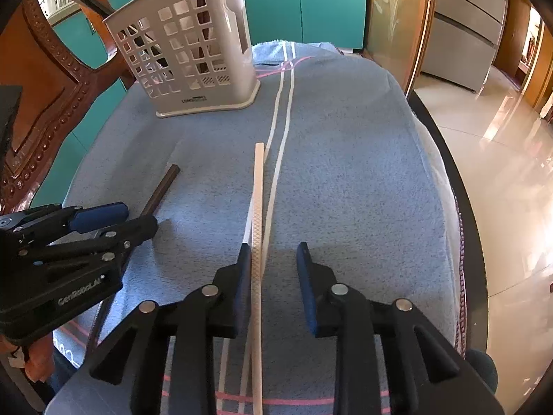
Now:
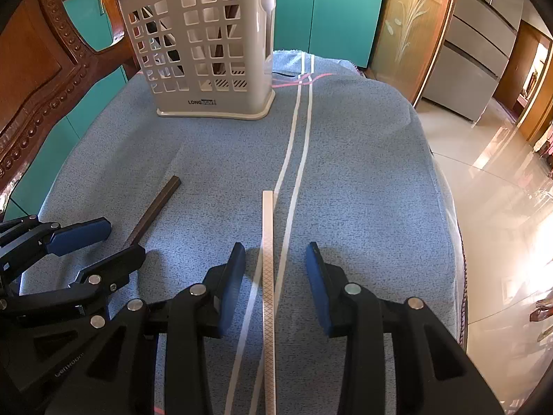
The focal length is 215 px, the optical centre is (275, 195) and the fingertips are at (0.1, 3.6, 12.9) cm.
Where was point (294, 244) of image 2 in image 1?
[279, 209]
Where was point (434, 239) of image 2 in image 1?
[418, 195]
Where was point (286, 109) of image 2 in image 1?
[270, 95]
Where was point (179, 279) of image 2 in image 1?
[179, 248]
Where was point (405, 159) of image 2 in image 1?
[384, 125]
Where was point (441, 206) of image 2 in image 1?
[426, 165]
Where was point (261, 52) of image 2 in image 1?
[236, 48]
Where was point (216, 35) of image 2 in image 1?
[196, 39]
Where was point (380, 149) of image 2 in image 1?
[359, 118]
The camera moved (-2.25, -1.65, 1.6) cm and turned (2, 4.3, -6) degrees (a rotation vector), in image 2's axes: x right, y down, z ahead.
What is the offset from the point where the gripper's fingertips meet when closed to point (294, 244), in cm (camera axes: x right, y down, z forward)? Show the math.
Same point in image 1: (279, 209)
Lens distortion: small
Without the rotation = (279, 209) rotated by (-2, -4.3, 6) degrees = (261, 216)
Parallax in x = 261 - 294 = -33 px
Pixels from centre = 261 - 275 = -14 px
Depth = (focal length × move right - pixels from centre × move ahead) / parallax = (215 × (-2.25) - (-14) × 1.6) / (-33) = (-483.75 - (-22.4)) / (-33) = -461.35 / (-33) = 14.0 cm
Right of the camera = (x - centre x) × depth / focal length = (294 - 275) × 14.0 / 215 = 1.2 cm
Down from the camera = (y - centre y) × depth / focal length = (244 - 195) × 14.0 / 215 = 3.2 cm
From the fingertips = (right, down, depth) - fingertips = (1.2, 3.2, 14.0) - (0.1, 3.6, 12.9) = (1.1, -0.4, 1.1) cm
Would closing now pinch that exact spot? maybe
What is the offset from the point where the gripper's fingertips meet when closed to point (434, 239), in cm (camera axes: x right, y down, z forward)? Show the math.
Same point in image 1: (418, 195)
Lens distortion: too large to triangulate
Depth by eye ≈ 12.2 cm
Right of the camera ≈ 11.5 cm
Down from the camera ≈ 3.2 cm
From the fingertips = (right, down, depth) - fingertips = (11.5, 3.2, 12.2) - (0.1, 3.6, 12.9) = (11.4, -0.4, -0.7) cm
Would closing now pinch that exact spot? no
